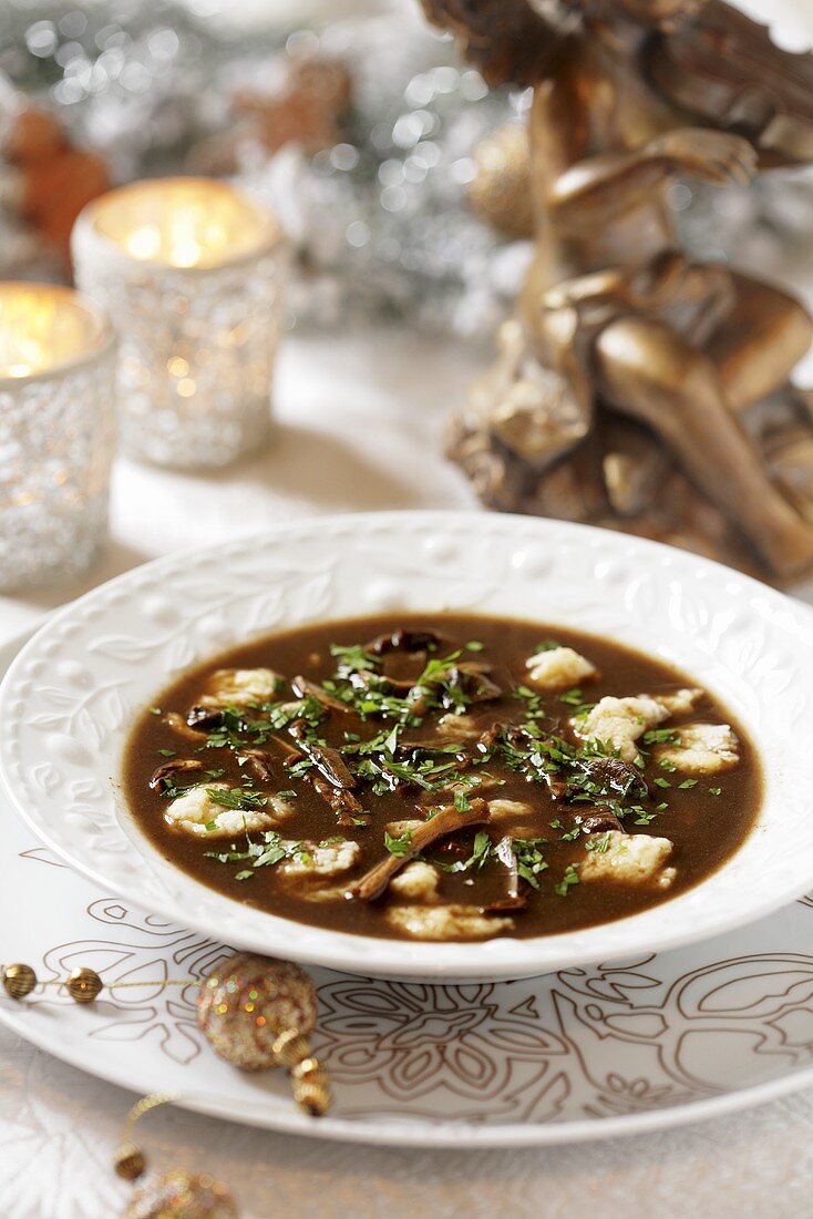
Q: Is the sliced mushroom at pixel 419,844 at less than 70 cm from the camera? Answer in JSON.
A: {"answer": true}
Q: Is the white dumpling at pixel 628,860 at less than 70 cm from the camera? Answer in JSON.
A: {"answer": true}
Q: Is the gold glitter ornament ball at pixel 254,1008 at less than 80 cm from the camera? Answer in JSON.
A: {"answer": true}
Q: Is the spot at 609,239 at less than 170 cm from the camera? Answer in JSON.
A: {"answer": true}
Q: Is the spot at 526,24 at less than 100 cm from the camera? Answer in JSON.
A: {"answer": true}
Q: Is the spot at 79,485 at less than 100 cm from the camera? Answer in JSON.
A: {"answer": true}
